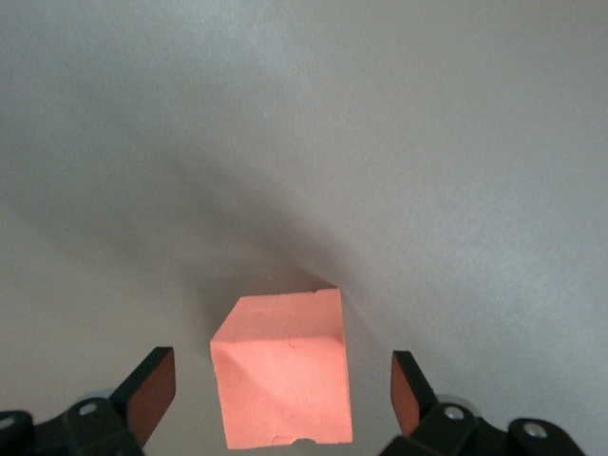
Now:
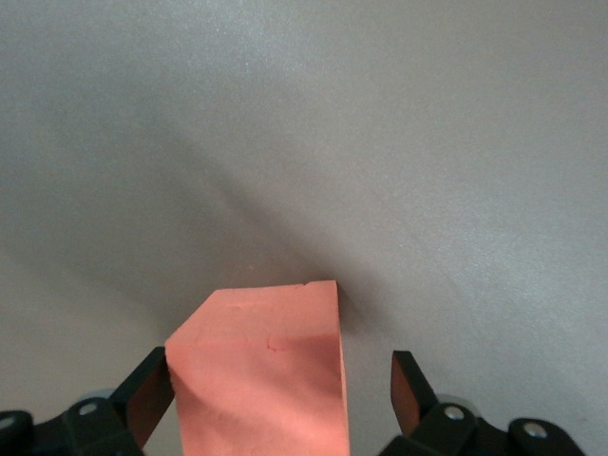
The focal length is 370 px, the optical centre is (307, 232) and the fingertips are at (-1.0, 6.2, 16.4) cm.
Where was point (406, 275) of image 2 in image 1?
[396, 283]
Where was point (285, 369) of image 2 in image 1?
[303, 361]
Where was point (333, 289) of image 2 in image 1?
[338, 296]
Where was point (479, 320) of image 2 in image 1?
[457, 321]
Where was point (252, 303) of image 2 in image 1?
[273, 309]
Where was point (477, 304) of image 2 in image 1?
[455, 308]
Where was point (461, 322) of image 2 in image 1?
[443, 322]
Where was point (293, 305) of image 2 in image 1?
[306, 310]
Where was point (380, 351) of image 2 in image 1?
[377, 347]
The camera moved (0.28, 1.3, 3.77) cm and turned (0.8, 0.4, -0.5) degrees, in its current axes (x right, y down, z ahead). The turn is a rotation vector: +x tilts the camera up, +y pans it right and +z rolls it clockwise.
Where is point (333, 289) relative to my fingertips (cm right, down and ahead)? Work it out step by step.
In image 1: (338, 296)
Lens distortion: small
Without the rotation = (338, 296) rotated by (-0.8, -0.4, 0.5) degrees = (335, 302)
Disparity in y = 302 - 289 = 13 px
Pixels from centre = 302 - 232 = 70 px
Depth = (focal length * move down - pixels from centre * move ahead) / disparity = (370 * 1.3 - 70 * 3.77) / 13 = (481 - 263.9) / 13 = 217.1 / 13 = 16.7 cm
Right of the camera = (x - centre x) * depth / focal length = (333 - 307) * 16.7 / 370 = 1.2 cm
Down from the camera = (y - centre y) * depth / focal length = (289 - 232) * 16.7 / 370 = 2.6 cm
From the fingertips = (right, down, depth) - fingertips = (1.2, 2.6, 16.7) - (-1.0, 6.2, 16.4) = (2.2, -3.6, 0.3) cm
Is that point where the fingertips would close? no
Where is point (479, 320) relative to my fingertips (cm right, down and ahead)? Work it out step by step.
In image 1: (457, 321)
Lens distortion: small
Without the rotation = (457, 321) rotated by (-0.8, -0.4, 0.5) degrees = (454, 328)
Disparity in x = 454 - 479 = -25 px
Pixels from centre = 454 - 307 = 147 px
Depth = (focal length * move right - pixels from centre * move ahead) / disparity = (370 * 0.28 - 147 * 3.77) / (-25) = (103.6 - 554.19) / (-25) = -450.59 / (-25) = 18.0 cm
Right of the camera ≈ 8.5 cm
Down from the camera ≈ 4.4 cm
From the fingertips = (right, down, depth) - fingertips = (8.5, 4.4, 18.0) - (-1.0, 6.2, 16.4) = (9.5, -1.8, 1.6) cm
Is that point where the fingertips would close? no
